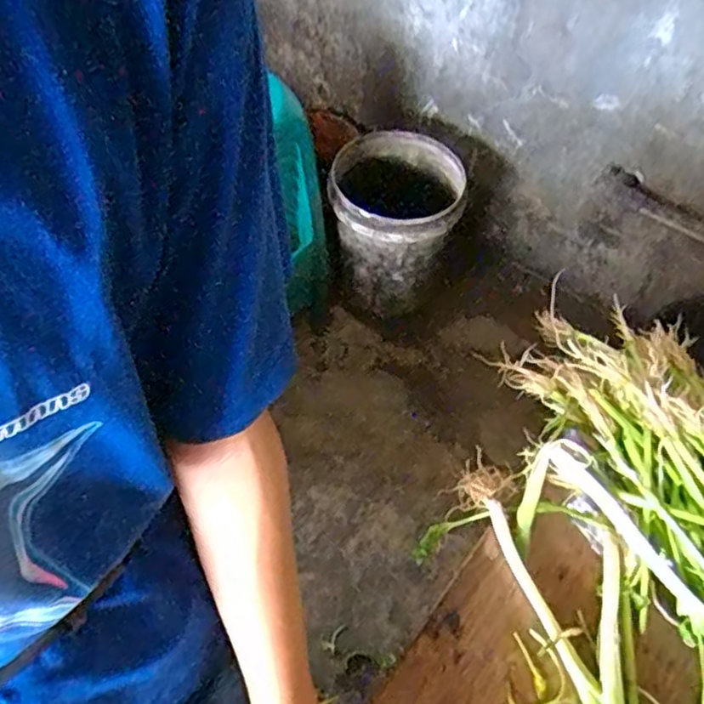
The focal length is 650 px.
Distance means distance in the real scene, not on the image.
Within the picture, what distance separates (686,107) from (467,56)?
450mm

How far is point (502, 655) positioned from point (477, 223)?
4.263 ft

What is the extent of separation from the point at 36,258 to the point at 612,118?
51.02 inches

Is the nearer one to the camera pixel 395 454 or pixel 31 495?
pixel 31 495

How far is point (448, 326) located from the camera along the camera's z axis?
5.229 feet

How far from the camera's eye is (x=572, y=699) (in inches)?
19.66

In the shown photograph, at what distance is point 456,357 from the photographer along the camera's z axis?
62.29 inches

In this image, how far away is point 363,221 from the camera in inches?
52.55

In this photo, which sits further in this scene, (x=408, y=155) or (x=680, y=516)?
(x=408, y=155)

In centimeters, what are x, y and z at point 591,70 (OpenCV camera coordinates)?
(44.9, -52.8, 121.1)

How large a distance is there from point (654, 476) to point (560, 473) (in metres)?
0.079

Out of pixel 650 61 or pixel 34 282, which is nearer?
pixel 34 282

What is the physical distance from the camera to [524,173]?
4.922 feet

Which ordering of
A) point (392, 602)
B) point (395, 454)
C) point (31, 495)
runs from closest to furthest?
point (31, 495)
point (392, 602)
point (395, 454)

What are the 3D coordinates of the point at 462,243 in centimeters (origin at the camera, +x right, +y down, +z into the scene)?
(29.5, -28.9, 171.7)

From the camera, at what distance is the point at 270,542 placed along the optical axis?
0.393m

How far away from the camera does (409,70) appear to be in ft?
4.822

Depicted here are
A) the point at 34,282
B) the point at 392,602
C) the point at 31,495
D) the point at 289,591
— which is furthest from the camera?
the point at 392,602

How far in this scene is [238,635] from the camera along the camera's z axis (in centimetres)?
41.7

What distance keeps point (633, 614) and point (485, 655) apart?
12.9 cm

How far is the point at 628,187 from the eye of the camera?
132.6 centimetres

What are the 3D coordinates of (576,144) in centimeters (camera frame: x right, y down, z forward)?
(46.7, -43.0, 134.0)

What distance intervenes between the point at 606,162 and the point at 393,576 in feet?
3.121
